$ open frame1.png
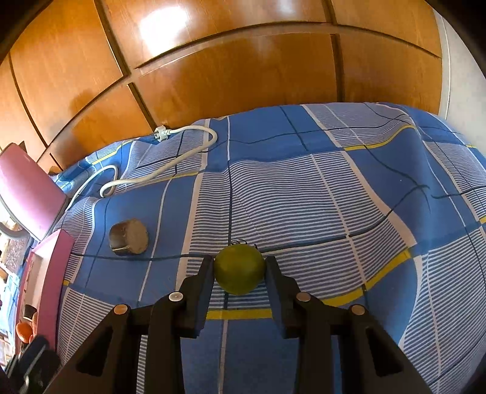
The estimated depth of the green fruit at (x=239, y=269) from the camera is 10.5 cm.
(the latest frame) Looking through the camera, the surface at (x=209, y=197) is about 18.7 cm away.
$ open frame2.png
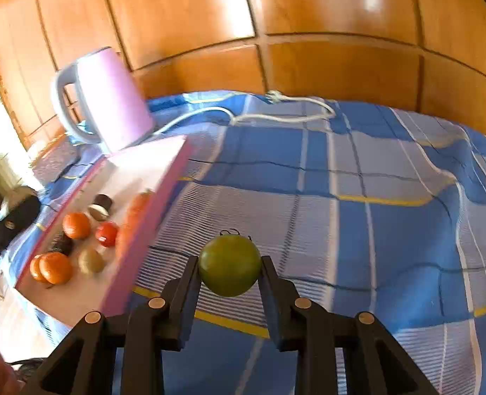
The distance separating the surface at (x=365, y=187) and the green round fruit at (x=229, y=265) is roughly 20.1 cm.
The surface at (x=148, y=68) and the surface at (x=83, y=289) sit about 57.2 cm from each other.
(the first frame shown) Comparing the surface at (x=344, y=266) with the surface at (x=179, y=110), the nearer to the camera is the surface at (x=344, y=266).
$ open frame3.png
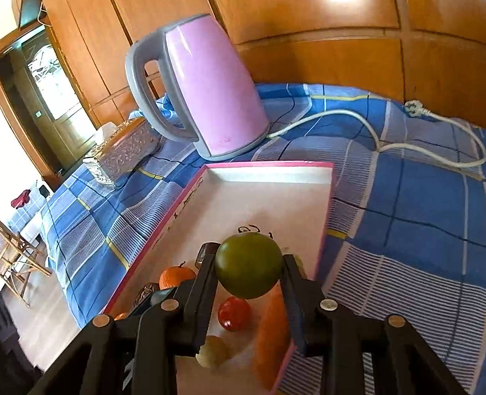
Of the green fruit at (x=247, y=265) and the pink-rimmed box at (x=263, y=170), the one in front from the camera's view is the green fruit.
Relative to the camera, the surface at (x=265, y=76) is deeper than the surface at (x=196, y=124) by 13.2 cm.
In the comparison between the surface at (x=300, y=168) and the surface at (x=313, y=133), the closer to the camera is the surface at (x=300, y=168).
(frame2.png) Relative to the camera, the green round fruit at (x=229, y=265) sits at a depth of 10.2 cm.
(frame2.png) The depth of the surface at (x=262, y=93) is 48.1 cm.
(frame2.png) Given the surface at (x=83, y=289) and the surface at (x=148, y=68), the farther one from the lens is the surface at (x=148, y=68).
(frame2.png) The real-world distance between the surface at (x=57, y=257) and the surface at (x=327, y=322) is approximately 26.1 cm.
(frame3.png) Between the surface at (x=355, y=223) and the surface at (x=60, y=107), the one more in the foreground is the surface at (x=355, y=223).
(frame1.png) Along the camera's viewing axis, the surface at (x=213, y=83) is 27.8 cm out.
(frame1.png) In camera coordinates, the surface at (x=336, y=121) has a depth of 22.6 cm.
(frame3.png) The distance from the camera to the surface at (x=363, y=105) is 36.4 cm.
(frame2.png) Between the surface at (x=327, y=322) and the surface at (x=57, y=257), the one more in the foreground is the surface at (x=327, y=322).
